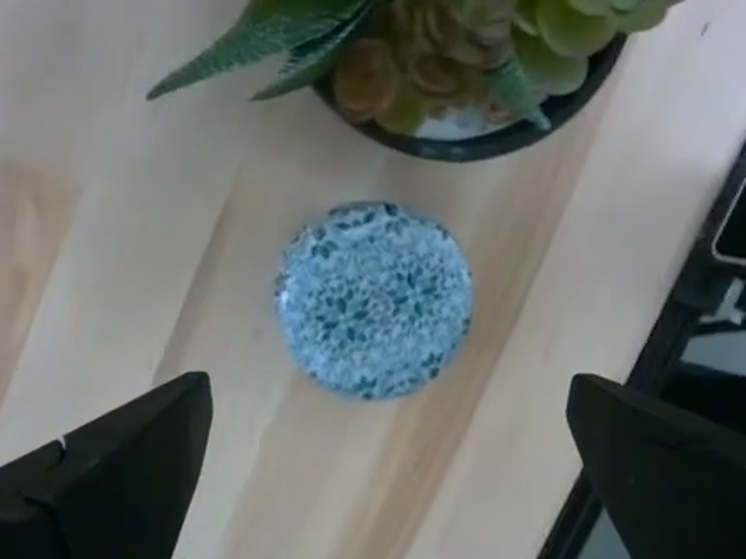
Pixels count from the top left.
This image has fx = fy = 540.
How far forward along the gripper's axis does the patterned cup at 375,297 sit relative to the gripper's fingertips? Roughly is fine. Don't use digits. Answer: Six centimetres
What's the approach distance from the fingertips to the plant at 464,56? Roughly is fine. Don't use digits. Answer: Four centimetres
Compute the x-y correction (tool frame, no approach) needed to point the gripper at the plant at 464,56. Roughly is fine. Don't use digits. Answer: Right by two centimetres, up by seven centimetres
